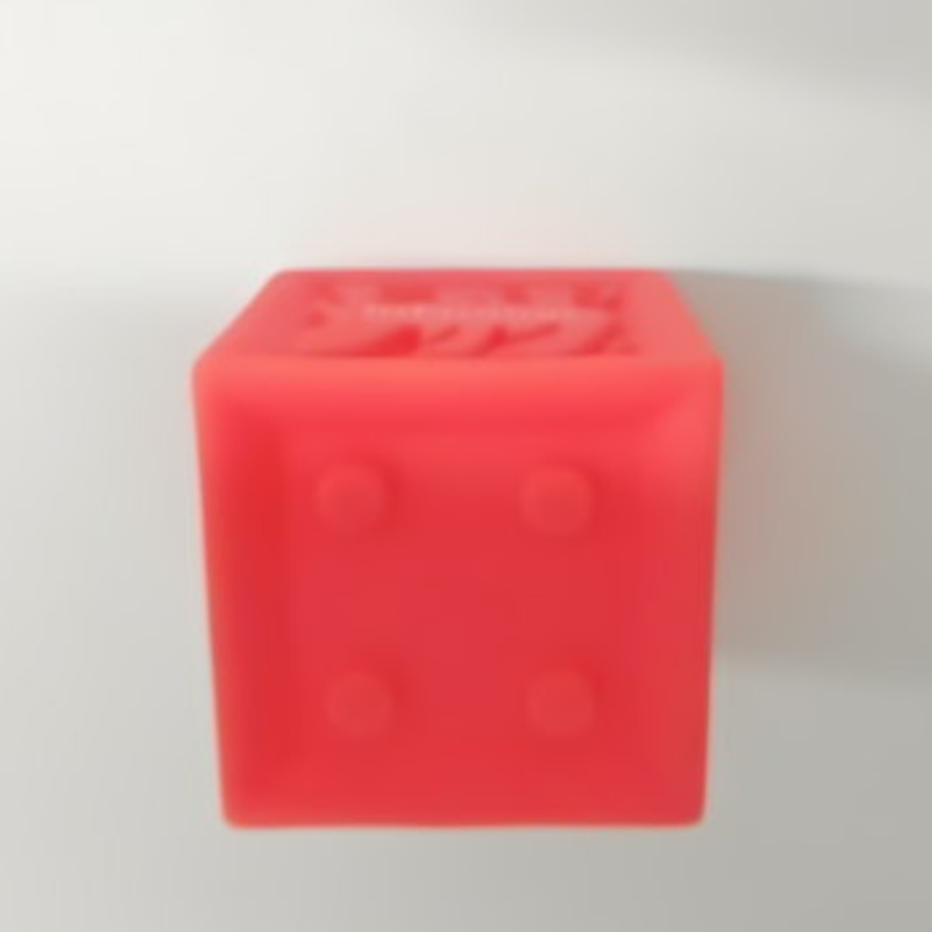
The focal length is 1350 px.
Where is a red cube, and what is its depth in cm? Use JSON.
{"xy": [462, 464], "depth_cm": 14.1}
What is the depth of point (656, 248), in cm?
18.0
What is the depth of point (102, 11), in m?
0.17
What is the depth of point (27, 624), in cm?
19.5
